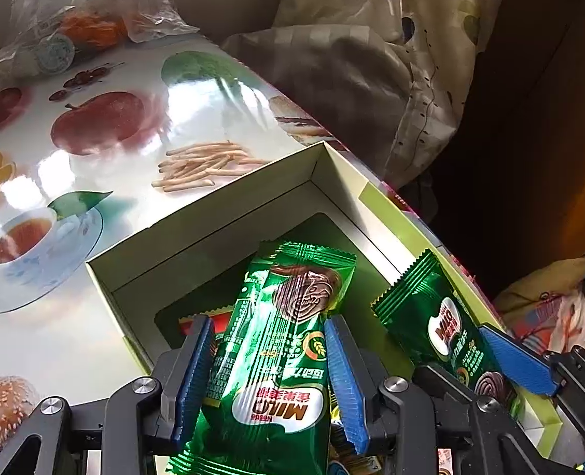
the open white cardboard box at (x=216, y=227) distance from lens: 17 centimeters
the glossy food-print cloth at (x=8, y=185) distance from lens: 16 centimeters
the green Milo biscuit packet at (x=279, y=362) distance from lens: 11 centimeters
